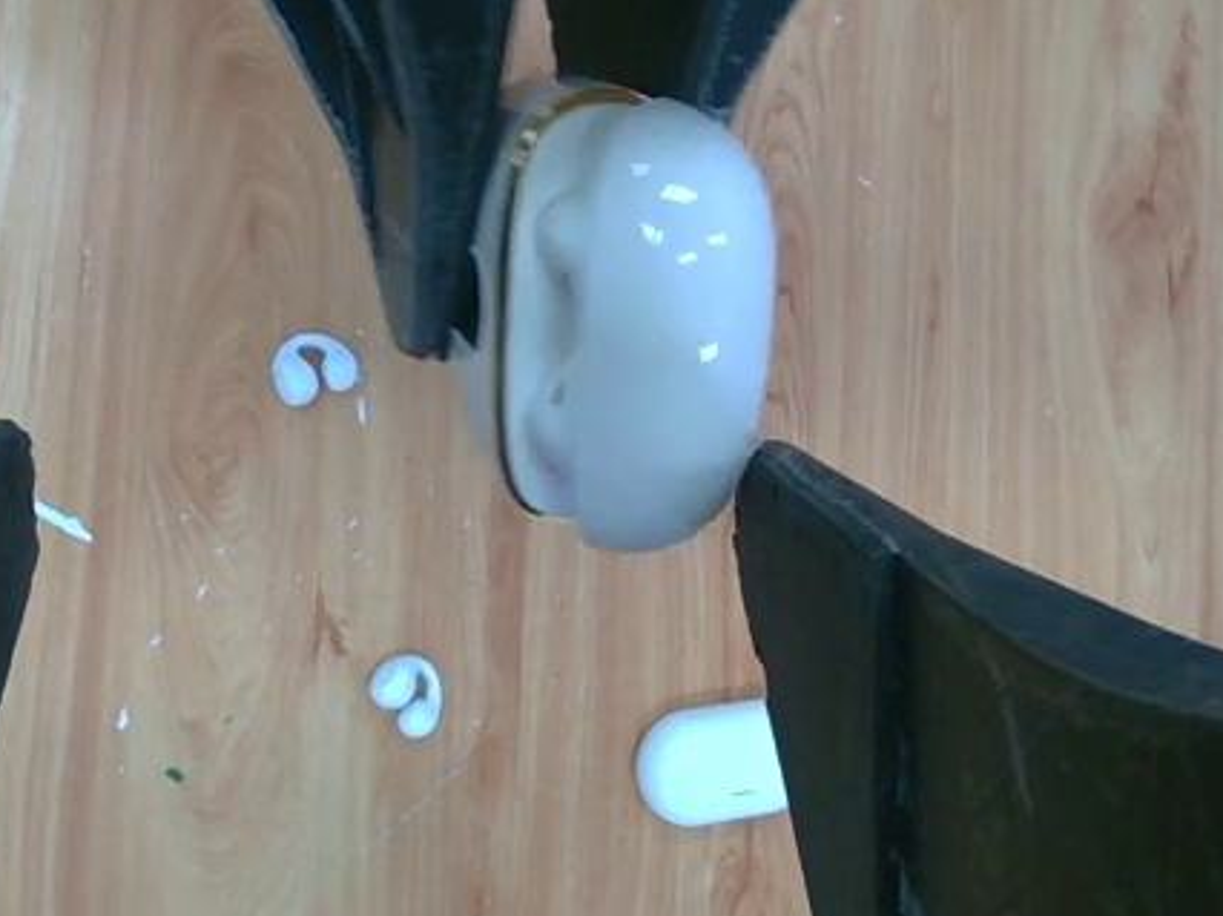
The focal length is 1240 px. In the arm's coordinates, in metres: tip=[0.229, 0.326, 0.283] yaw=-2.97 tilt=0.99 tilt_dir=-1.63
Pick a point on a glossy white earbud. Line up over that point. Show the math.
Glossy white earbud: at (406, 690)
Going straight down, the gripper lands at: (154, 428)
Offset right in the image ≈ 0.083 m
Offset up in the image ≈ -0.089 m
Image right, in the arm's axes = (cos(yaw), sin(yaw)) = (cos(-2.97), sin(-2.97)) = (-0.985, -0.171)
Image up, in the arm's axes = (-sin(yaw), cos(yaw)) = (0.171, -0.985)
Move = offset right × image right + offset up × image up = 0.083 × (-0.985, -0.171) + (-0.089) × (0.171, -0.985) = (-0.097, 0.073) m
New position = tip + move = (0.229, 0.326) + (-0.097, 0.073) = (0.132, 0.399) m
Distance to move = √((-0.097)² + 0.073²) = 0.121 m
Already lined up (within 0.02 m)? 0.121 ≥ 0.02, so no
